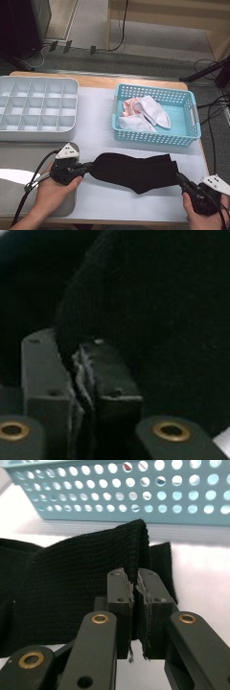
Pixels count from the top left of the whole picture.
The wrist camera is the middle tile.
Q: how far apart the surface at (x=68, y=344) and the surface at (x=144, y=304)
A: 4.5 cm
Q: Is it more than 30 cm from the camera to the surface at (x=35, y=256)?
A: nope
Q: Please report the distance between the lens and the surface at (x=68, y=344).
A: 10.4 cm
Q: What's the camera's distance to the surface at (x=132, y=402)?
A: 7.8 cm
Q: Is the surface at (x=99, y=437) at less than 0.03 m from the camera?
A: nope
